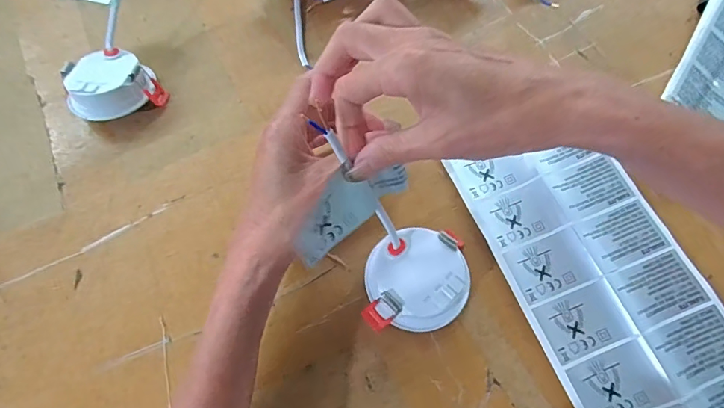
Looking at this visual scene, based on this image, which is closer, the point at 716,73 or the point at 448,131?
the point at 448,131

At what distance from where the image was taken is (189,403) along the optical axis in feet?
0.760

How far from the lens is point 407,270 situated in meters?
0.297

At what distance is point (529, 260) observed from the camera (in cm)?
32.3

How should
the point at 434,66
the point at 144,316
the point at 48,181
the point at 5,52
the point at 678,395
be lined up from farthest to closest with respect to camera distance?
the point at 5,52, the point at 48,181, the point at 144,316, the point at 678,395, the point at 434,66

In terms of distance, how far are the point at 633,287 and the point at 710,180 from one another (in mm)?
124

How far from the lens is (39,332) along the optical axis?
32.1 cm

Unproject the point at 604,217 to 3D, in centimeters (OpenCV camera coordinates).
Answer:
(18.2, 1.0, 33.3)

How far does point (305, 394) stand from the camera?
0.979 feet

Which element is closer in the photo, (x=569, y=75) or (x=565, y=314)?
(x=569, y=75)

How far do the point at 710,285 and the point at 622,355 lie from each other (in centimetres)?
8.3

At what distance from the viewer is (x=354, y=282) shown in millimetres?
325

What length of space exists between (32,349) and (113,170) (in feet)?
0.476

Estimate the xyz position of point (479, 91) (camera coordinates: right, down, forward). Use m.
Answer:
(0.055, -0.053, 0.209)

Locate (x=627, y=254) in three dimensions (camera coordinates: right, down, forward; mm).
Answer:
(192, 37, 323)

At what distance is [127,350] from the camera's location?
0.315m

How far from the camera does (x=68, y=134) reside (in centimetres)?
38.4

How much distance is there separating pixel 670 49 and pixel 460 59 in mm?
299

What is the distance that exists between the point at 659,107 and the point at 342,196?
0.536 ft

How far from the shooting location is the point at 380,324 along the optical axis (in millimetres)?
310

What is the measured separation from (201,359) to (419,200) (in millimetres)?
190

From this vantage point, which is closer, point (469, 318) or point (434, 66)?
point (434, 66)

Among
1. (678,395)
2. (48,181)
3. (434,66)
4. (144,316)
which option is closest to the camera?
(434,66)
